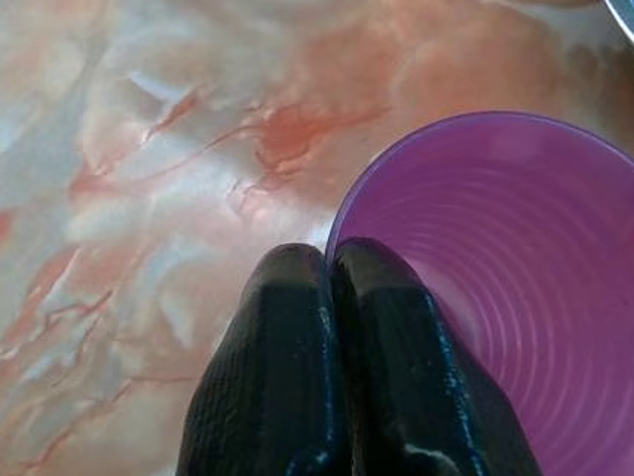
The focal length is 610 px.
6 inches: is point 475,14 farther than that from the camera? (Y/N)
Y.

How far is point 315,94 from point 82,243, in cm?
10.6 centimetres.

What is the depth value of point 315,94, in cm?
23.5 centimetres.

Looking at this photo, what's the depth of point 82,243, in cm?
21.9 centimetres.

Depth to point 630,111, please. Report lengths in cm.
21.3 centimetres.

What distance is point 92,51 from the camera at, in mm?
263 millimetres.

